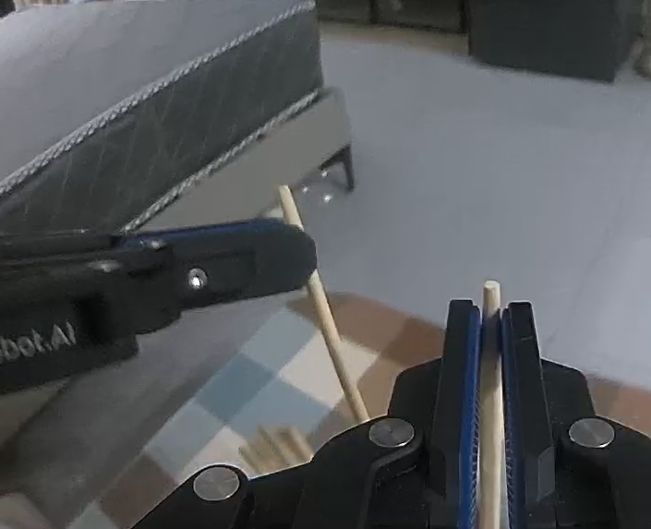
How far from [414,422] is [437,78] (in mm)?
1746

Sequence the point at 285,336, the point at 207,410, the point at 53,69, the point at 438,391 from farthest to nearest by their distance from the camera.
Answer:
1. the point at 53,69
2. the point at 285,336
3. the point at 207,410
4. the point at 438,391

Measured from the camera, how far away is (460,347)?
10.5 centimetres

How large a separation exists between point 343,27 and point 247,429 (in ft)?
6.515

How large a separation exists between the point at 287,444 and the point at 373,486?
136 mm

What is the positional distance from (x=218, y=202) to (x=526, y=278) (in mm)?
567

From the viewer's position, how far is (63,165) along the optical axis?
750mm

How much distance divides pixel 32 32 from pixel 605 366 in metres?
1.706

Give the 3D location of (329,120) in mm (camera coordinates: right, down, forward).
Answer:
(3, -292, 1146)

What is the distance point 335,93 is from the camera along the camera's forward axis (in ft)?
3.724

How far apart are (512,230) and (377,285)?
298 millimetres

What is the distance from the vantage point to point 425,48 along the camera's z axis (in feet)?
6.220

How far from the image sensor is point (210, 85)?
0.920 m

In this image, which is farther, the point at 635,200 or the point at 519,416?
the point at 635,200

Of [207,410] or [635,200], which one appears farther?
[635,200]

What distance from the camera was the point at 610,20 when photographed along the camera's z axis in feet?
4.462

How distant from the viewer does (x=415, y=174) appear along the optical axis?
4.322 ft

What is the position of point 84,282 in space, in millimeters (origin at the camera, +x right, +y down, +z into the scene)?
(-45, 5, 99)

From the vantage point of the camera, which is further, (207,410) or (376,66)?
(376,66)

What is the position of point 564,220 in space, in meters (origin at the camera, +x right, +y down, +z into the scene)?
(0.483, -0.085, 1.080)

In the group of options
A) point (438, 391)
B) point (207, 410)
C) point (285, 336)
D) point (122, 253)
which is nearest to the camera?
point (438, 391)

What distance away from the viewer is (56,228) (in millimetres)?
773

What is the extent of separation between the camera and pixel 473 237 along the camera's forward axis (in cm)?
110.1
